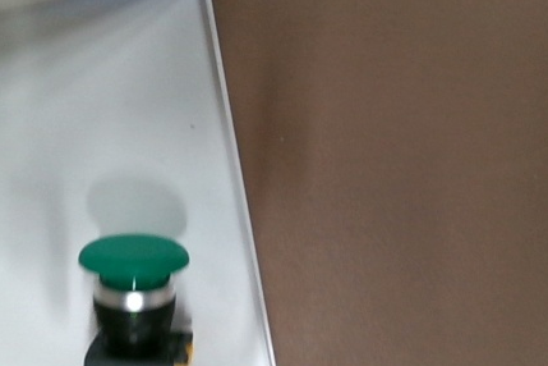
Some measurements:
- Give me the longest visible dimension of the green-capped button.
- Approximately 0.041 metres.
